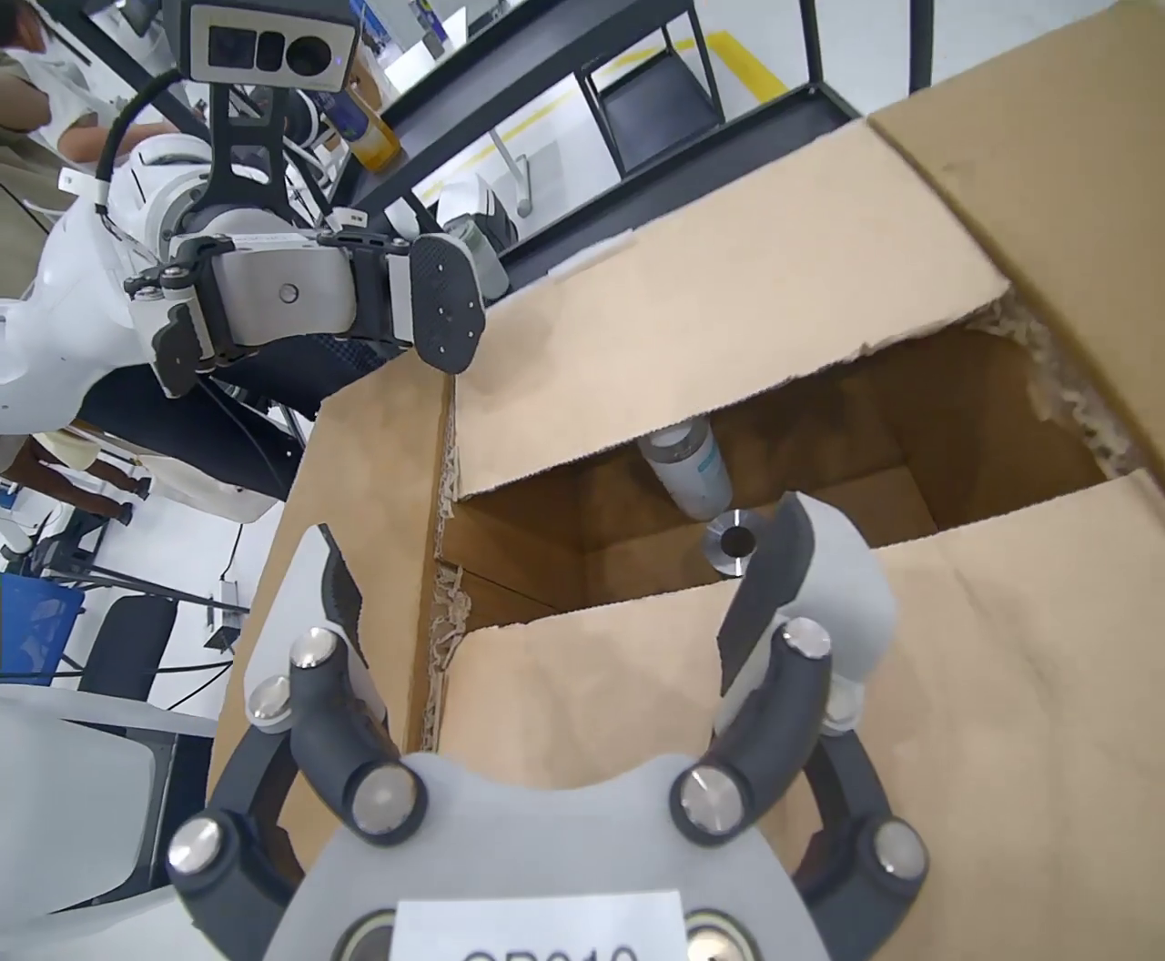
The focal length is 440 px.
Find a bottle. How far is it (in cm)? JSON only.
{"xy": [685, 459], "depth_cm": 22.6}
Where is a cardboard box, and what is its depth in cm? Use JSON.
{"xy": [608, 652], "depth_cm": 14.7}
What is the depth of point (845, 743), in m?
0.077
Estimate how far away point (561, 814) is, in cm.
5.9
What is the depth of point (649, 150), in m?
1.196
